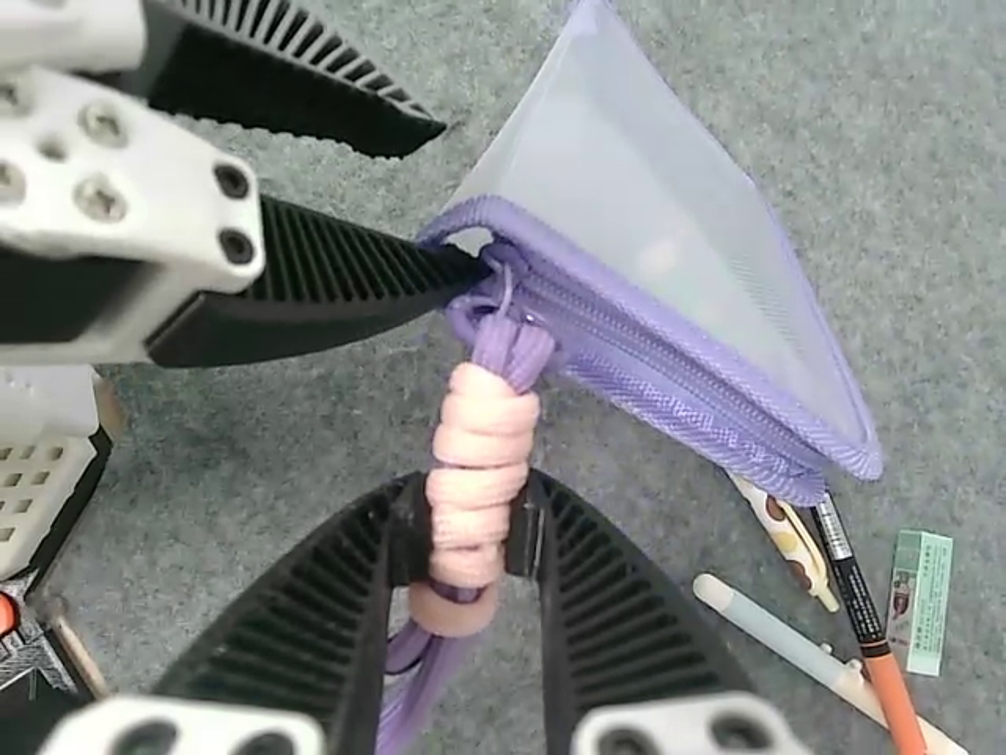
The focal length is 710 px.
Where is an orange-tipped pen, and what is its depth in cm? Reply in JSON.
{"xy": [857, 606], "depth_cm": 29.6}
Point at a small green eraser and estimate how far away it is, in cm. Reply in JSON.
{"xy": [920, 603], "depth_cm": 30.3}
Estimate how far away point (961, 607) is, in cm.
31.5
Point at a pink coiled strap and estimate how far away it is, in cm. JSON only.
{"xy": [480, 433], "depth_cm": 12.3}
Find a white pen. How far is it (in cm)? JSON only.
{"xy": [771, 622], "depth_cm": 29.6}
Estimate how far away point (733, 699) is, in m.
0.079
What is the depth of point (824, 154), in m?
0.351
